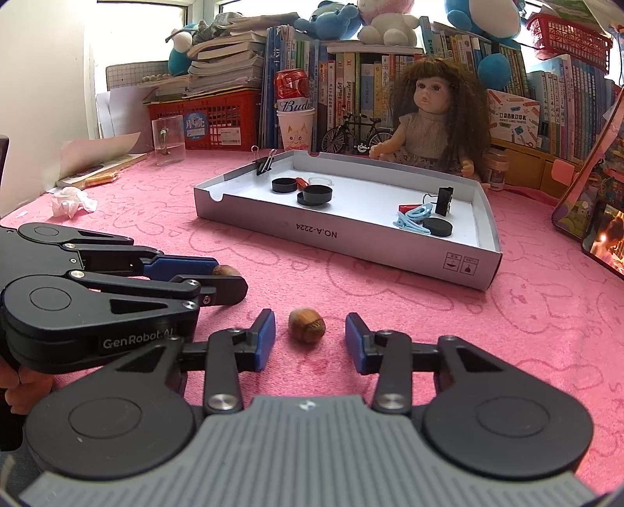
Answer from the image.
distance from the surface at (x=396, y=135) to the surface at (x=251, y=98) is roughly 33 cm
distance from the surface at (x=286, y=160) to the surface at (x=159, y=303) is roughly 38 cm
distance from the surface at (x=257, y=92) to the surface at (x=444, y=239) is roughly 57 cm
